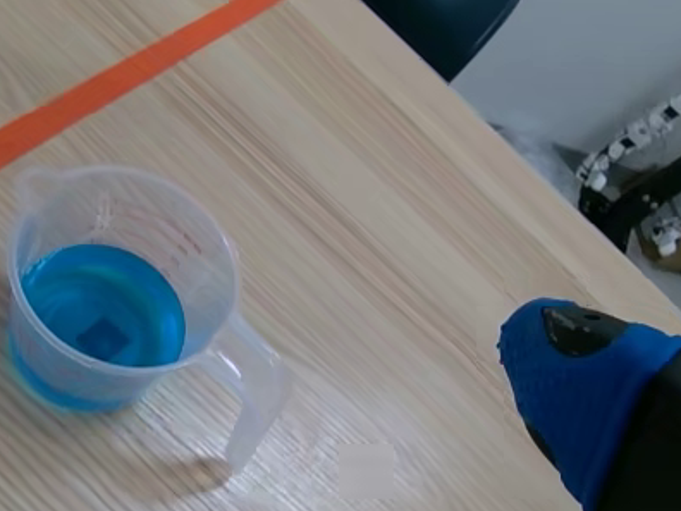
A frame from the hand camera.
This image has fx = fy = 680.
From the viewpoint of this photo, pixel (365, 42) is 57.4 centimetres away.
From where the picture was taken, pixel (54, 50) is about 40.8 centimetres away.
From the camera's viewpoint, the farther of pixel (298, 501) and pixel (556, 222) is pixel (556, 222).
